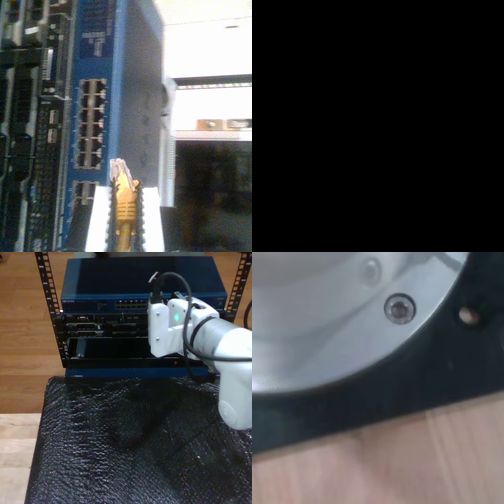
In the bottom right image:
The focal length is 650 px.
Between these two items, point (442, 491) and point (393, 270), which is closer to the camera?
point (393, 270)

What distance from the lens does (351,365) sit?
168 mm

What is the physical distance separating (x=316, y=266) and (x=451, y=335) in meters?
0.073

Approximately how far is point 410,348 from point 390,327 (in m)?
0.011

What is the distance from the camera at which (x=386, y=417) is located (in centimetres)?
18.2

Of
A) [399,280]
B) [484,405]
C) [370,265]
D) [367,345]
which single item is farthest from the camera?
[484,405]

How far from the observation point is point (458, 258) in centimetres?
17.3

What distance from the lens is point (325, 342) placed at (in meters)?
0.153

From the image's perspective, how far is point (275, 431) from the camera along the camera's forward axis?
0.591 feet

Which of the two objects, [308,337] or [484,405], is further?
[484,405]

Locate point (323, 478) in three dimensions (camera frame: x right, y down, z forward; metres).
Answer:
(-0.015, 0.028, 0.183)

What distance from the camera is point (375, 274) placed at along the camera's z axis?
12.3 centimetres

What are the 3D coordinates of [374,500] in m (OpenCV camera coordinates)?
(-0.001, 0.034, 0.182)

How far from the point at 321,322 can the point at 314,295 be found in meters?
0.017

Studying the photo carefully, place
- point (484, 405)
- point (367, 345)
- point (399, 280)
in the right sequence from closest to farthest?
point (399, 280) < point (367, 345) < point (484, 405)

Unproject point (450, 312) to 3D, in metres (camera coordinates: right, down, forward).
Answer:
(0.019, -0.017, 0.173)

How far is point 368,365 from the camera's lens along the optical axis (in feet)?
0.553

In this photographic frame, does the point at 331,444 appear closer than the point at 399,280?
No

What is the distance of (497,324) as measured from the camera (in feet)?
0.618

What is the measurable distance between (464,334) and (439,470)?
0.128ft

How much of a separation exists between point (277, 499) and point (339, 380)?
40 millimetres

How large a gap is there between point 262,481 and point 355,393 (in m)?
0.038

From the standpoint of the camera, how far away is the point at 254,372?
0.168 meters
